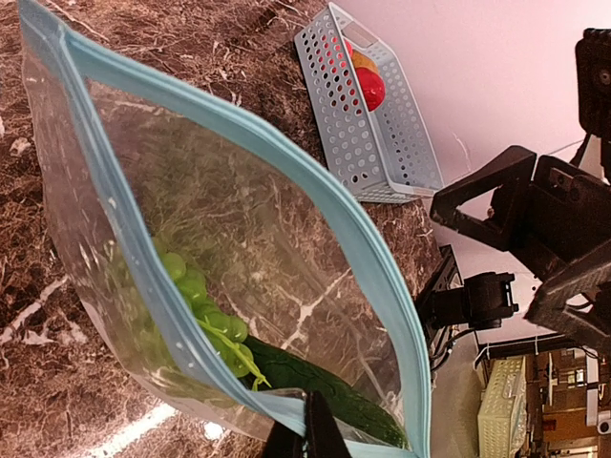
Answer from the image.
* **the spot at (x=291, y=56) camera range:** 43 cm.
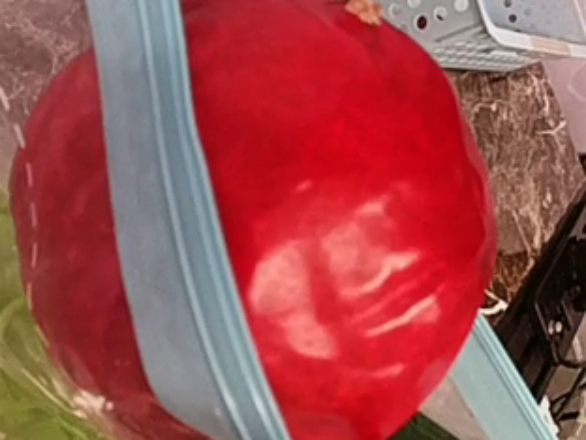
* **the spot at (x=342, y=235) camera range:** 7 cm.
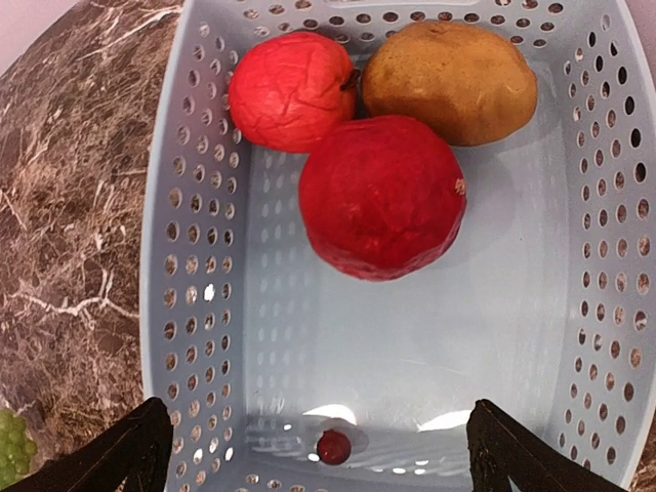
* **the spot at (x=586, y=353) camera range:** 14 cm.
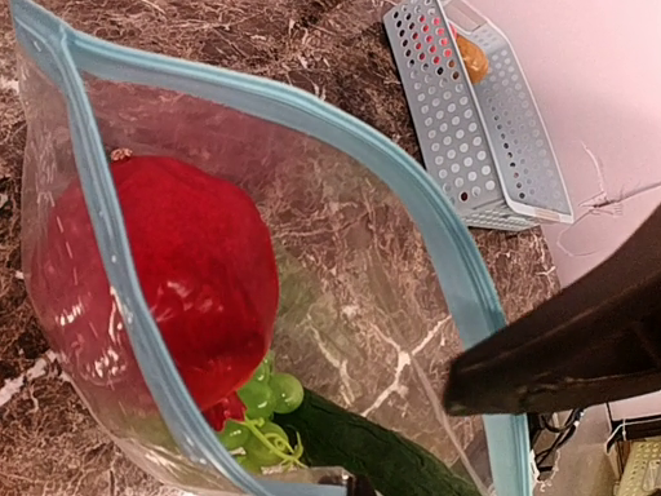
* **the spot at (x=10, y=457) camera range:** 15 cm.
